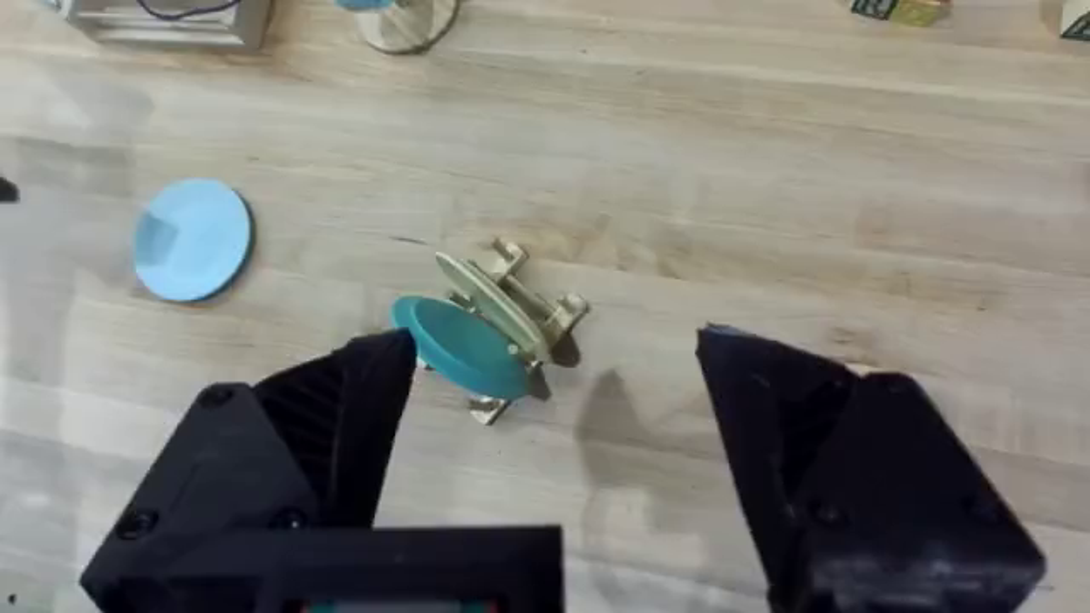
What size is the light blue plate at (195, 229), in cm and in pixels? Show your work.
Real size ≈ 11.6 cm
Opposite edges: (192, 179), (192, 300)
Apparent size = 300 − 179 = 121 px
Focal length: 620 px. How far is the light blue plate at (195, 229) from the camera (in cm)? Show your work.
Distance from the camera = focal length × real size / apparent size = 620 × 11.6 / 121 = 59.4 cm
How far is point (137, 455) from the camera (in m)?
0.541
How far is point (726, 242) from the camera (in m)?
0.503
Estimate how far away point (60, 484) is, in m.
0.545
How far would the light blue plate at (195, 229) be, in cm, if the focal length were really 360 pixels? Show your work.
Distance from the camera = focal length × real size / apparent size = 360 × 11.6 / 121 = 34.5 cm
